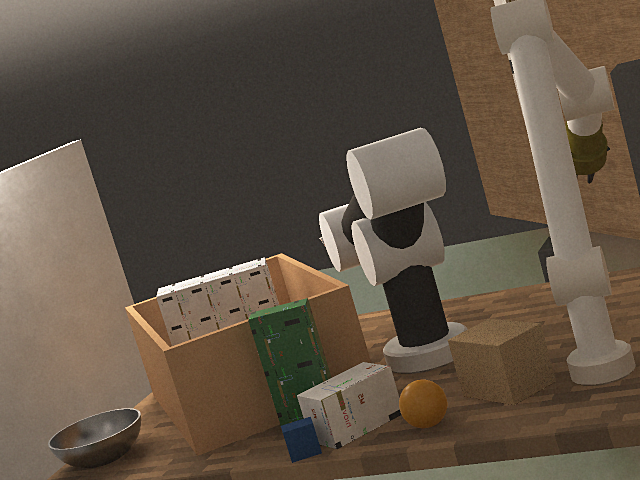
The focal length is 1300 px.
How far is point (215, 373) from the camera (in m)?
1.948
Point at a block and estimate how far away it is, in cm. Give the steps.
Pixel: (301, 439)
Endpoints: (295, 421), (307, 457)
Size in pixels = √((307 − 295)² + (457 − 421)²) = 38 px
Physical size ≈ 5.3 cm
Distance from the camera = focal length × physical size / size in pixels = 1300 × 5.3 / 38 = 181.3 cm
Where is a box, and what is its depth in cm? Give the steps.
Pixel: (351, 404)
Endpoints: (313, 423), (394, 383)
Size in pixels = √((394 − 313)² + (423 − 383)²) = 90 px
Physical size ≈ 13.1 cm
Distance from the camera = focal length × physical size / size in pixels = 1300 × 13.1 / 90 = 189.2 cm
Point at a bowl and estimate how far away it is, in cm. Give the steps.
Pixel: (94, 433)
Endpoints: (55, 454), (140, 426)
Size in pixels = √((140 − 55)² + (454 − 426)²) = 89 px
Physical size ≈ 13.7 cm
Distance from the camera = focal length × physical size / size in pixels = 1300 × 13.7 / 89 = 200.1 cm
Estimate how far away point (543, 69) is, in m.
1.782
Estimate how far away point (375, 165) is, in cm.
187.3
